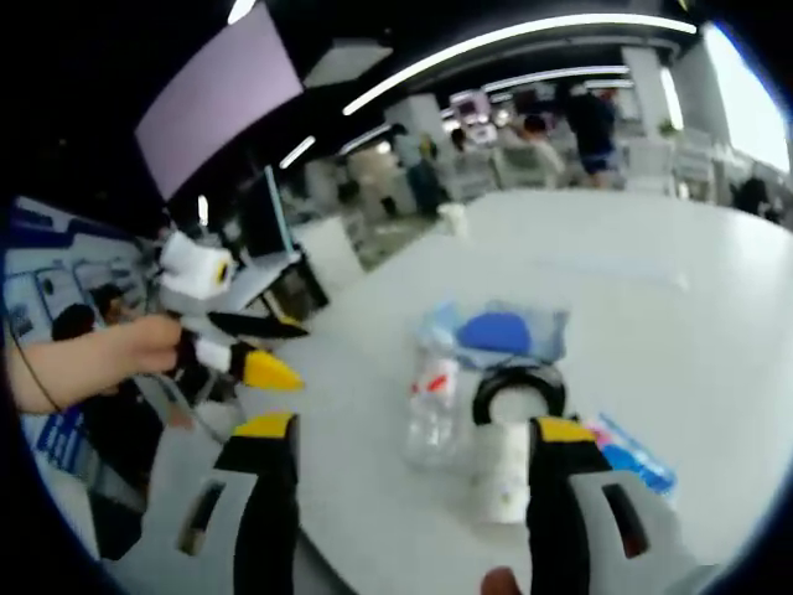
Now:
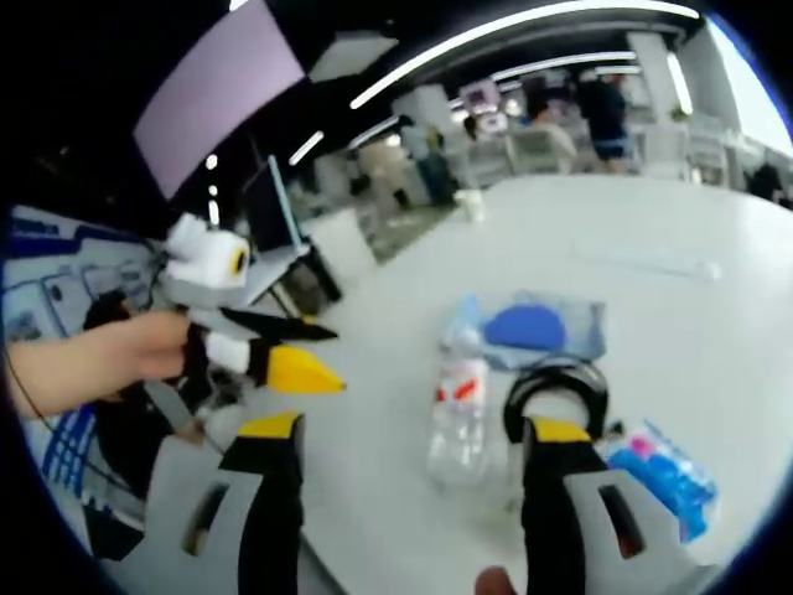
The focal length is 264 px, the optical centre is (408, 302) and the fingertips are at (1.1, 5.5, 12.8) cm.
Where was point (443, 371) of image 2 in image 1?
[419, 369]
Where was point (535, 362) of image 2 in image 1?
[501, 362]
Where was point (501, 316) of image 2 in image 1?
[473, 322]
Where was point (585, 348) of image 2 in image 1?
[547, 351]
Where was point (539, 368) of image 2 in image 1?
[504, 368]
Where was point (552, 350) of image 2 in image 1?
[517, 352]
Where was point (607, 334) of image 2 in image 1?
[568, 338]
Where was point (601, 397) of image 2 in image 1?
[560, 393]
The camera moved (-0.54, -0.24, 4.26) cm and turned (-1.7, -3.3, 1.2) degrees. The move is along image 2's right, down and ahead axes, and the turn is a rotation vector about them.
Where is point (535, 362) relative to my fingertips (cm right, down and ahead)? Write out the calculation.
In image 1: (501, 362)
Lens distortion: too large to triangulate
Depth ≈ 27.3 cm
Right of the camera ≈ 14.6 cm
Down from the camera ≈ 7.0 cm
Offset = (right, down, depth) − fingertips = (14.6, 7.0, 27.3) − (1.1, 5.5, 12.8) = (13.5, 1.5, 14.5) cm
Between the fingers? no
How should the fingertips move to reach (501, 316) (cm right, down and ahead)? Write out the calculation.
In image 1: (473, 322)
Lens distortion: too large to triangulate
Depth ≈ 34.7 cm
Right of the camera ≈ 12.7 cm
Down from the camera ≈ 2.0 cm
Offset = (right, down, depth) − fingertips = (12.7, 2.0, 34.7) − (1.1, 5.5, 12.8) = (11.6, -3.5, 21.9) cm
Between the fingers? no
